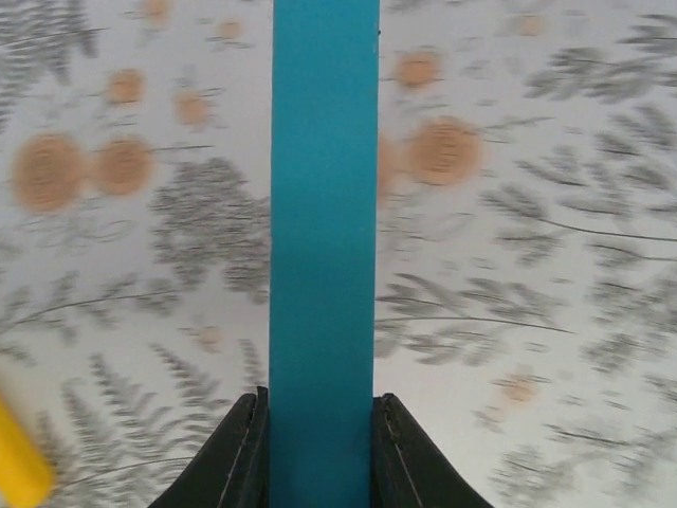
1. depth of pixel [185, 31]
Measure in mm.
214 millimetres
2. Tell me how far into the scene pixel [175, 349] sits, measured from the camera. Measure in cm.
19.7 centimetres
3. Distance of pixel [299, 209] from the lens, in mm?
87 millimetres
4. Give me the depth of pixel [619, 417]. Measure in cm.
17.5 centimetres
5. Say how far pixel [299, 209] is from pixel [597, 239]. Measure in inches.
5.6 inches
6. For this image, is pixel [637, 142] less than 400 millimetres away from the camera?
yes
